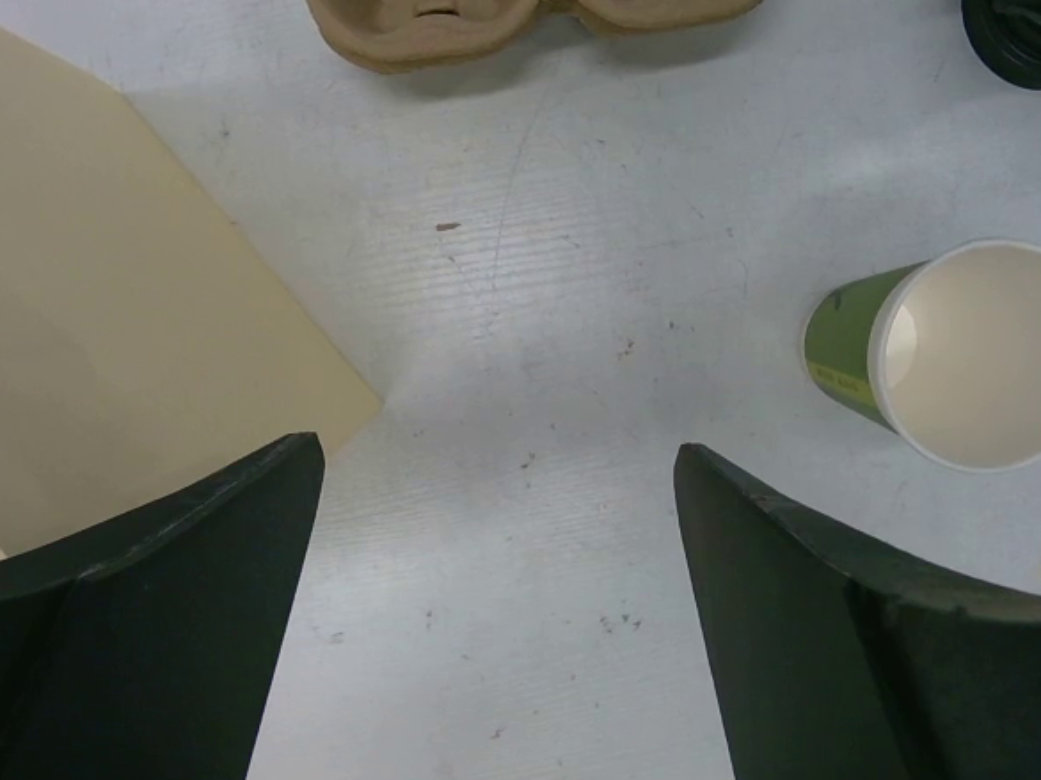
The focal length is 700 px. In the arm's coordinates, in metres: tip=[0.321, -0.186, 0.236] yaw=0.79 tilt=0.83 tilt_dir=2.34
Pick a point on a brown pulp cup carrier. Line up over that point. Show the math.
Brown pulp cup carrier: at (398, 6)
Where the gripper would land: (506, 382)
Offset right in the picture: about -0.053 m
Offset up in the picture: about 0.183 m
Picture right, in the arm's axes = (cos(yaw), sin(yaw)) = (cos(0.79), sin(0.79)) = (0.704, 0.710)
Picture up, in the arm's axes = (-sin(yaw), cos(yaw)) = (-0.710, 0.704)
Move = offset right * picture right + offset up * picture up = -0.053 * (0.704, 0.710) + 0.183 * (-0.710, 0.704) = (-0.167, 0.091) m
Goal = tip + move = (0.321, -0.186) + (-0.167, 0.091) = (0.154, -0.095) m
Distance to move = sqrt((-0.167)^2 + 0.091^2) = 0.190 m
Lined up already (within 0.02 m)? 0.190 >= 0.02, so no
